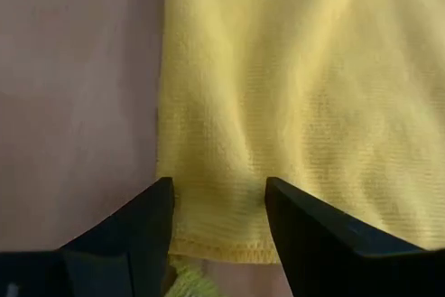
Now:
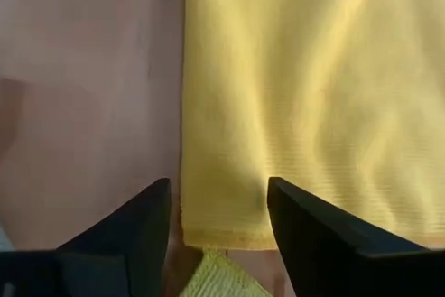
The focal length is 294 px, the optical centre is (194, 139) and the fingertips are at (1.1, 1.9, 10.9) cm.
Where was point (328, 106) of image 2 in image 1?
[313, 110]
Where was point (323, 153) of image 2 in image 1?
[309, 160]
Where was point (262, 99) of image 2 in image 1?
[243, 104]
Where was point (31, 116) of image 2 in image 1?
out of view
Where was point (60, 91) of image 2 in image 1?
[22, 100]
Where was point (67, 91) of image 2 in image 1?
[30, 100]
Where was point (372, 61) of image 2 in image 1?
[358, 65]
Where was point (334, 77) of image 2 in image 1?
[319, 80]
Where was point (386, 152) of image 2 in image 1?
[376, 159]
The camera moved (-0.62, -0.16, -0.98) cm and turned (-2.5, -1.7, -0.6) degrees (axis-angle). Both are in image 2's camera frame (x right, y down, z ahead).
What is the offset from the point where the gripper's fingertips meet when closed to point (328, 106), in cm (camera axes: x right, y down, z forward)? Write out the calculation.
In image 1: (313, 110)
Lens distortion: small
Corrected for the turn = (313, 110) rotated by (2.5, 1.7, 0.6) degrees = (324, 98)
Parallax in y = 98 - 106 = -8 px, too small to triangulate
Estimated depth: about 13.5 cm
Right of the camera = (x - centre x) * depth / focal length = (328 - 194) * 13.5 / 294 = 6.2 cm
Down from the camera = (y - centre y) * depth / focal length = (106 - 139) * 13.5 / 294 = -1.5 cm
From the fingertips = (right, down, depth) - fingertips = (6.2, -1.5, 13.5) - (1.1, 1.9, 10.9) = (5.1, -3.4, 2.6) cm
Would the fingertips close on that exact spot? no
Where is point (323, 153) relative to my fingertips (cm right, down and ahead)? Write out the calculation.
In image 1: (309, 160)
Lens distortion: small
Corrected for the turn = (309, 160) rotated by (2.5, 1.7, 0.6) degrees = (319, 149)
Parallax in x = 319 - 323 = -4 px, too small to triangulate
Estimated depth: about 13.0 cm
Right of the camera = (x - centre x) * depth / focal length = (323 - 194) * 13.0 / 294 = 5.7 cm
Down from the camera = (y - centre y) * depth / focal length = (153 - 139) * 13.0 / 294 = 0.6 cm
From the fingertips = (right, down, depth) - fingertips = (5.7, 0.6, 13.0) - (1.1, 1.9, 10.9) = (4.6, -1.3, 2.1) cm
Would the fingertips close on that exact spot? no
